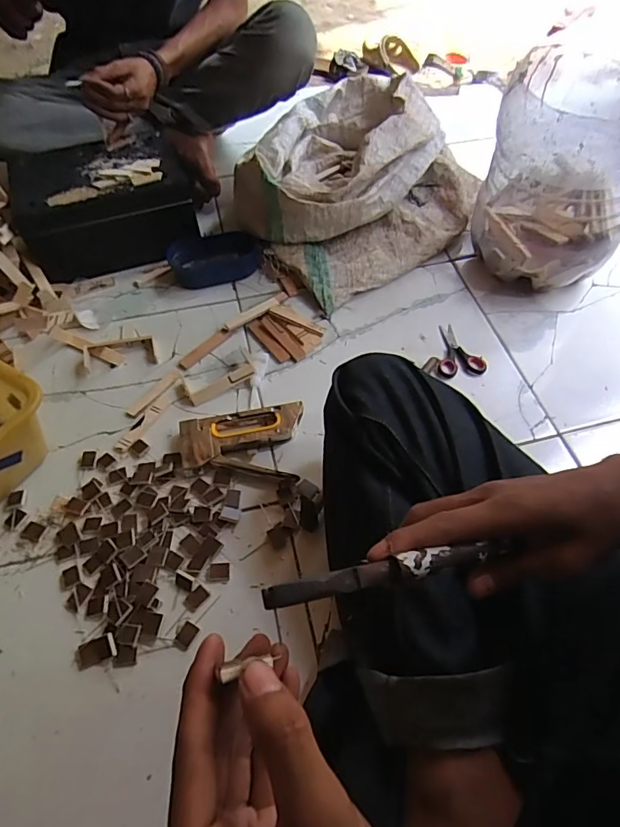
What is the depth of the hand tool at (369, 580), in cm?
26.6
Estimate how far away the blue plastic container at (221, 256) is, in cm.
86.7
